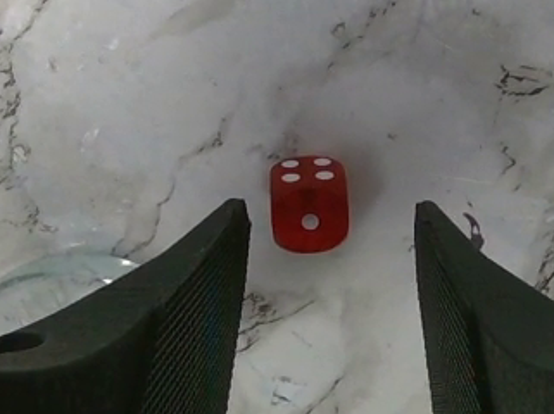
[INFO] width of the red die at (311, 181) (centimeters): 1.7
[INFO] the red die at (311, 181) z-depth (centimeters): 15.2
